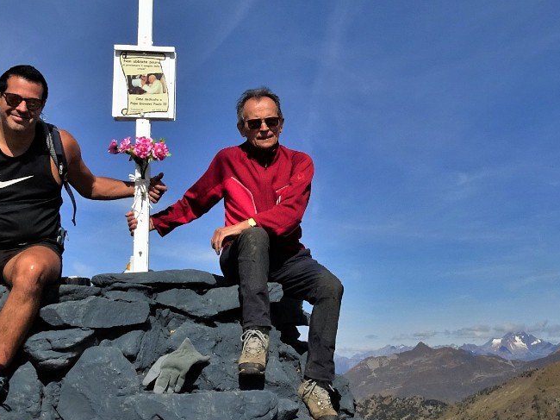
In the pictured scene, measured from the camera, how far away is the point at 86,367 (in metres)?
6.81

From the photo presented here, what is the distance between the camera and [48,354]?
22.2ft

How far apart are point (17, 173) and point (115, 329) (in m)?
1.90

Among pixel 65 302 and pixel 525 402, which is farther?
pixel 525 402

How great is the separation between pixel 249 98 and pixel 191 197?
4.16 feet

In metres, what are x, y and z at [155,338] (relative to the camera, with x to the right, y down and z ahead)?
(-1.30, 1.34, 7.39)

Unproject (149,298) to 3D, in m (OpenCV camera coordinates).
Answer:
(-1.39, 0.94, 7.49)

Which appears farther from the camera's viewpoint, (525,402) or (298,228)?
(525,402)

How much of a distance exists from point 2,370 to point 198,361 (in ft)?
6.04

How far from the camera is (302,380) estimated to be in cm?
740

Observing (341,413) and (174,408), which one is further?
(341,413)

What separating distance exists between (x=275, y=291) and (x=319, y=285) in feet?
1.87

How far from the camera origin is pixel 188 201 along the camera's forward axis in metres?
7.73

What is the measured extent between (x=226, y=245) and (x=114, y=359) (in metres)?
1.54

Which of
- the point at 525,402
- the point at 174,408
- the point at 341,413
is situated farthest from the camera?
the point at 525,402

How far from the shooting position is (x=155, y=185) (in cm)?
796

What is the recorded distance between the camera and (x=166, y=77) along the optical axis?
8.46 m

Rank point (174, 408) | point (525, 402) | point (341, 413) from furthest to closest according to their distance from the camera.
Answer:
1. point (525, 402)
2. point (341, 413)
3. point (174, 408)

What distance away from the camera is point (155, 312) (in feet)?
24.8

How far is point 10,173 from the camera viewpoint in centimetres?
642

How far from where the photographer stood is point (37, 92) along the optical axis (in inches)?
245

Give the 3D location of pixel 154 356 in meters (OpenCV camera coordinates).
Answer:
(-1.30, 1.52, 7.34)

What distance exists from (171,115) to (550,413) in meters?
76.1
